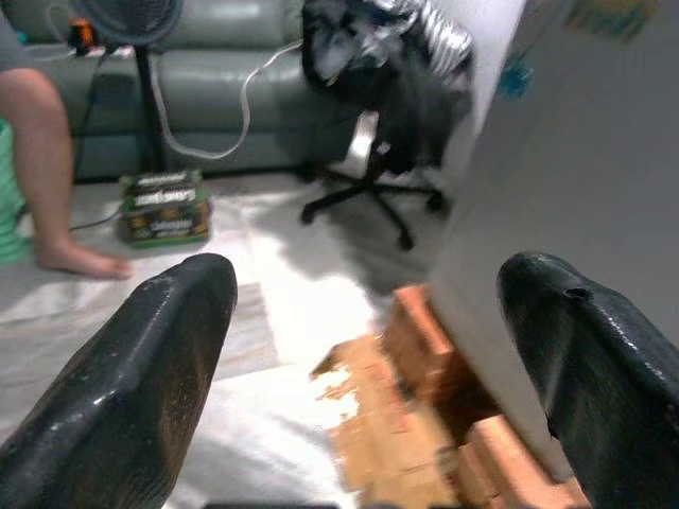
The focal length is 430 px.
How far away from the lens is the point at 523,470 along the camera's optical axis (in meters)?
0.670

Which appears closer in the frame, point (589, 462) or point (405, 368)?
point (589, 462)

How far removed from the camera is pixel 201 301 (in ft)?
0.255

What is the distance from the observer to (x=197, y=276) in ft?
0.264

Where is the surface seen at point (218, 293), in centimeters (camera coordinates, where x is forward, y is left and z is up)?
(8.8, 2.5, -0.8)

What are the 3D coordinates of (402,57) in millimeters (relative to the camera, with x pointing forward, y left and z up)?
(1156, -171, 521)

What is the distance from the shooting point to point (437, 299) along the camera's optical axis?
0.894 m

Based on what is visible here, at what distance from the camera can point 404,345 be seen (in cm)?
96.0

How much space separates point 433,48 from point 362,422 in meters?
1.018

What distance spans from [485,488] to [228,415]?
1.647 feet

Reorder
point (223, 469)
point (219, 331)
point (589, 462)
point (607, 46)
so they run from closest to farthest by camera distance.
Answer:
point (589, 462) < point (219, 331) < point (607, 46) < point (223, 469)

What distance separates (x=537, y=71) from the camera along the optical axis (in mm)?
608

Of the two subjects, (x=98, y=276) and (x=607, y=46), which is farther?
(x=98, y=276)

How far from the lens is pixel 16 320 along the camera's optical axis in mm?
989

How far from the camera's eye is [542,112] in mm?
605

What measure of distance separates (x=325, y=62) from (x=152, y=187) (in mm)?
600

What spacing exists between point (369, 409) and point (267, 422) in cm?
21.5
